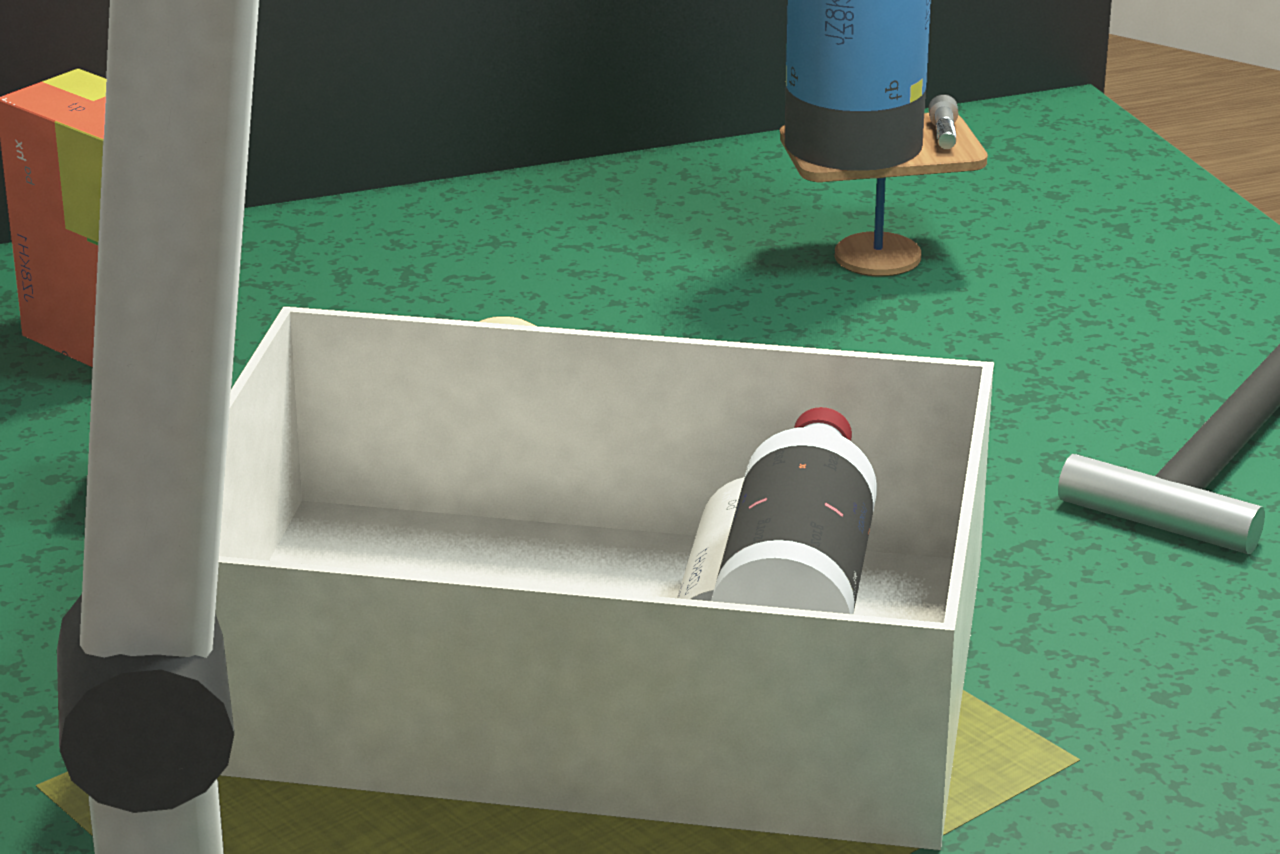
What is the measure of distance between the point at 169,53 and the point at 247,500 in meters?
0.564

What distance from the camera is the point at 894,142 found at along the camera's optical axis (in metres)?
1.823

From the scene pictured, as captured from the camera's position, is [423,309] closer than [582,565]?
No

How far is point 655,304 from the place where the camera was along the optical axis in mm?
1849

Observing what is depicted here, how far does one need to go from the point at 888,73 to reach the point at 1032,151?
0.961 feet

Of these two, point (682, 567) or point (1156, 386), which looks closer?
point (682, 567)

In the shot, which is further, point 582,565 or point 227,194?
point 582,565

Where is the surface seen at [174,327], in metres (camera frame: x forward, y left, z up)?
(1.027, 0.163, 0.035)

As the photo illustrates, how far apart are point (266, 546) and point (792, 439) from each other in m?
0.309

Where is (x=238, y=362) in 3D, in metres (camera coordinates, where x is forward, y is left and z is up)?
(1.778, 0.244, 0.039)

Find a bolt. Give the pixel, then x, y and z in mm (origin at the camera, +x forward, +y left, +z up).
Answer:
(944,119), at (1859, -193, 195)

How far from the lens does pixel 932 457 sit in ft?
5.065

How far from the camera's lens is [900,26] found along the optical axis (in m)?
1.787

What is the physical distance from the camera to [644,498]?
1.586 meters

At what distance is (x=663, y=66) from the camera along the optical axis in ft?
6.693

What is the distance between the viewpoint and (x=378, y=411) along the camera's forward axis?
1.589 metres

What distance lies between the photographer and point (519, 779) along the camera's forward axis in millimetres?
1372

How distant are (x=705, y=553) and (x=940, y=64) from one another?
75.7 cm
